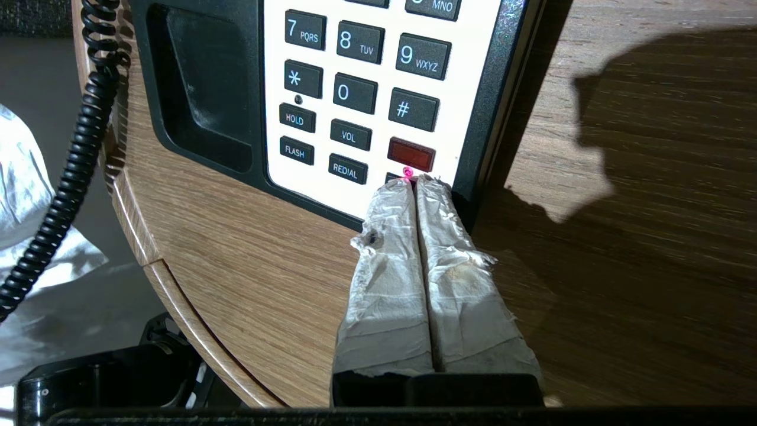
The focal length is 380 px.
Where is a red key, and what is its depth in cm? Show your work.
Position in the image: (412, 154)
Endpoints: (388, 147), (433, 162)
Size in pixels = √((433 − 388)² + (162 − 147)²) = 47 px
Real size ≈ 1.5 cm
Distance from the camera = focal length × real size / size in pixels = 380 × 1.5 / 47 = 12.1 cm
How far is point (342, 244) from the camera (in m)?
0.18
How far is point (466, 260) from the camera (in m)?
0.09
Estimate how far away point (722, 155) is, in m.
0.11
